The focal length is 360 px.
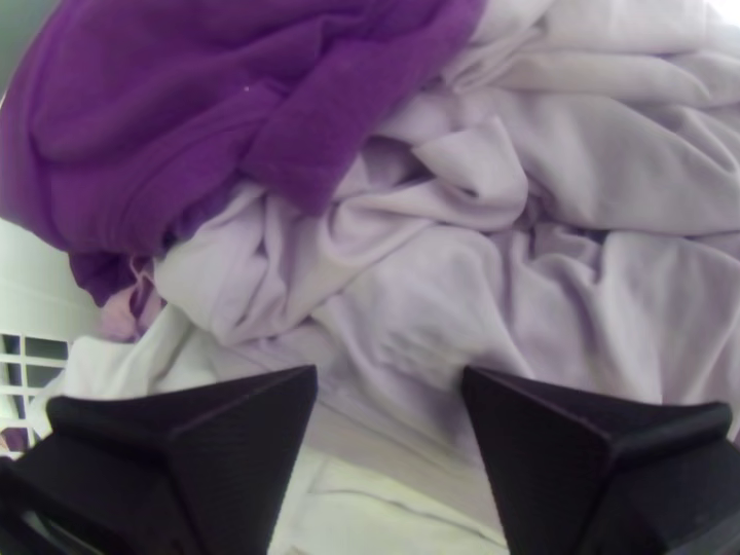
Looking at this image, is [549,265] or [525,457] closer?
[525,457]

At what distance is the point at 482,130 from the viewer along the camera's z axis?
11.3 cm

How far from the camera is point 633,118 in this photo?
94 mm

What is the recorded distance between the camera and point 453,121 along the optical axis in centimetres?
11.8

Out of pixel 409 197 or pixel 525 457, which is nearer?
pixel 525 457

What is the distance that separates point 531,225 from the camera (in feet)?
0.409

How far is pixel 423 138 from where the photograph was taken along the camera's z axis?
0.117 m

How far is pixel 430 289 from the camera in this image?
111mm

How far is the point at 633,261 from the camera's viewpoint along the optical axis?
4.00 inches

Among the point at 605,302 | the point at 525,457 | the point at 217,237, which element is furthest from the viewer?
the point at 217,237

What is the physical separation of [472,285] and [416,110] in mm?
66

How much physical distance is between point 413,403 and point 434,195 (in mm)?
70

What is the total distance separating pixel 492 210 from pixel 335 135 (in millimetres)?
59

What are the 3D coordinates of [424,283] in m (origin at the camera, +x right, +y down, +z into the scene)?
(0.018, 0.002, 0.112)

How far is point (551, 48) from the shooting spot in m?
0.100

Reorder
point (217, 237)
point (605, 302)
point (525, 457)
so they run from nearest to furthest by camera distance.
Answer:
point (525, 457) → point (605, 302) → point (217, 237)

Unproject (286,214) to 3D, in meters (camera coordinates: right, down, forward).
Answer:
(-0.031, -0.023, 0.128)

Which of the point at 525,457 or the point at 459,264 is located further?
the point at 459,264

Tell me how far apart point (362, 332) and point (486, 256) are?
0.050 meters

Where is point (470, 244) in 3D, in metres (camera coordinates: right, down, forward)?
(0.035, -0.012, 0.119)

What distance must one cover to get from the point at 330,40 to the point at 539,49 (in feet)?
0.252

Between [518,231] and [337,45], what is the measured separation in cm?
9.2

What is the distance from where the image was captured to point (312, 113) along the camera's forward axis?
9.9 cm
